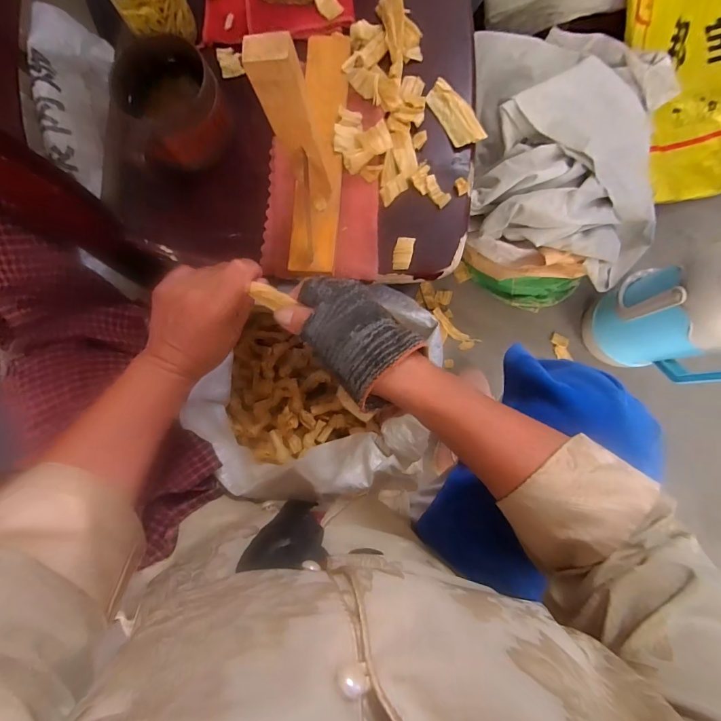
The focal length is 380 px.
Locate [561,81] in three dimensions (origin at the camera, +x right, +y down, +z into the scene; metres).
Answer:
(0.332, -0.459, 0.632)

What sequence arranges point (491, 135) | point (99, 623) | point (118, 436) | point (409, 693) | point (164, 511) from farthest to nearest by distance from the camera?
point (491, 135) > point (164, 511) > point (118, 436) > point (99, 623) > point (409, 693)

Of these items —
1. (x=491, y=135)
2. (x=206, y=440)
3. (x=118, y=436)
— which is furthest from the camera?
(x=491, y=135)

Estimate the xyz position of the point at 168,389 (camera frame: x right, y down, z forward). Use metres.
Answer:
(-0.165, 0.025, 0.329)

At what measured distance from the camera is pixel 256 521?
368mm

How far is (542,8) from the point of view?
0.738 metres

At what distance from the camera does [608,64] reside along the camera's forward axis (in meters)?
0.650

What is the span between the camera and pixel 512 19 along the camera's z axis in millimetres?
771

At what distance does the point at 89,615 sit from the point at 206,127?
43.4 cm

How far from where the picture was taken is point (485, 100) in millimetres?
690

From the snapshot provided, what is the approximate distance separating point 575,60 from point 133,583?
96.1cm

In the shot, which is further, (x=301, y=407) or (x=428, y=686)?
(x=301, y=407)

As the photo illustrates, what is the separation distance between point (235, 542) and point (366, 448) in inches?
7.64

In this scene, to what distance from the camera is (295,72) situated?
25.5cm

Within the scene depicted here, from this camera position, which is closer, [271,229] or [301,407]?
[271,229]

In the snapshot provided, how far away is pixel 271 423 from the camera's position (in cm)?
58.2

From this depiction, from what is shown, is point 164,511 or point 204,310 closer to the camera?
point 204,310

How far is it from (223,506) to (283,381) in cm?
20.6

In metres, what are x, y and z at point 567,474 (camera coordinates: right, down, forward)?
(0.140, 0.078, 0.260)

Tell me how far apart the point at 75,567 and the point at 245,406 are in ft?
1.110

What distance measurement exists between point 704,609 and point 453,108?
465mm

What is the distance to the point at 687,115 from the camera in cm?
82.4

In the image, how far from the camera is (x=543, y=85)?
2.079 ft
